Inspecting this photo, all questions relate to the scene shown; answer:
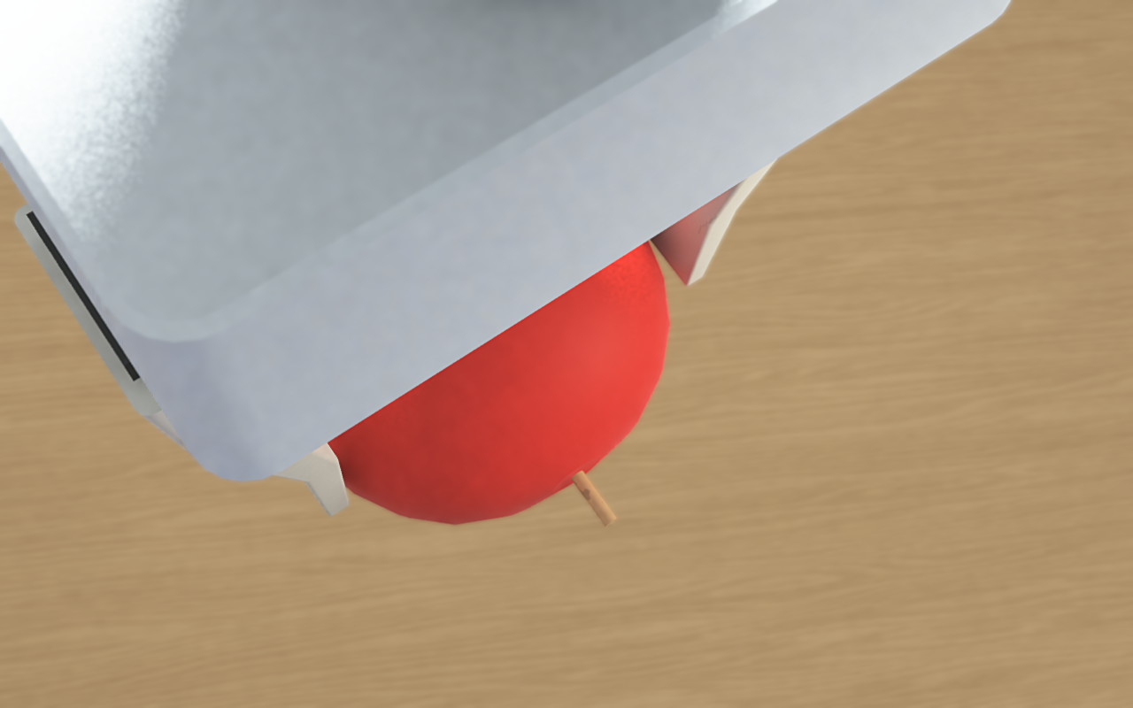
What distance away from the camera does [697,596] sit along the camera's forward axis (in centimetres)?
155.4

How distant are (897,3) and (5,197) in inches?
67.30

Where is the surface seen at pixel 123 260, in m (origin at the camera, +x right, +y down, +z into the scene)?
(-0.033, -0.007, 0.110)

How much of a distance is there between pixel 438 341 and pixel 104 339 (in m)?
0.039

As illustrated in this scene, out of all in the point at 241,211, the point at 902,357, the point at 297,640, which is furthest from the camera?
the point at 902,357

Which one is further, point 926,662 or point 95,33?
point 926,662

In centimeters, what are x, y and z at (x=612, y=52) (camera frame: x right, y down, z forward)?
(0.4, -2.4, 11.9)

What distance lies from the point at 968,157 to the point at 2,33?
6.270ft

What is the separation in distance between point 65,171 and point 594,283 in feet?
0.429

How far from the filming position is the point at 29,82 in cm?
11.5

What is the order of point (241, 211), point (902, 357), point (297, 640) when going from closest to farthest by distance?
point (241, 211)
point (297, 640)
point (902, 357)

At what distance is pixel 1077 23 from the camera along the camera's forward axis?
2.088 metres

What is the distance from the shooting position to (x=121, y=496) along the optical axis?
1533 millimetres

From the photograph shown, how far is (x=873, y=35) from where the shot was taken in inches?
5.80

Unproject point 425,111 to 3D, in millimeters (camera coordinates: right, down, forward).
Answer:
(-11, -19, 116)

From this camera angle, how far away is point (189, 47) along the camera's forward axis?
4.59 inches

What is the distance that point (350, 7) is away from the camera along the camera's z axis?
4.68 inches

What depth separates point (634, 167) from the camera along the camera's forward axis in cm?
13.6

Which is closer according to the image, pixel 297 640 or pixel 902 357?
pixel 297 640

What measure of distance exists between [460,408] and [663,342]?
4.2 cm

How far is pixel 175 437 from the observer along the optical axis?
0.167 m

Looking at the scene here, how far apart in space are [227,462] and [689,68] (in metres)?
0.056

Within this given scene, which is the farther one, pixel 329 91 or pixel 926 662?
pixel 926 662
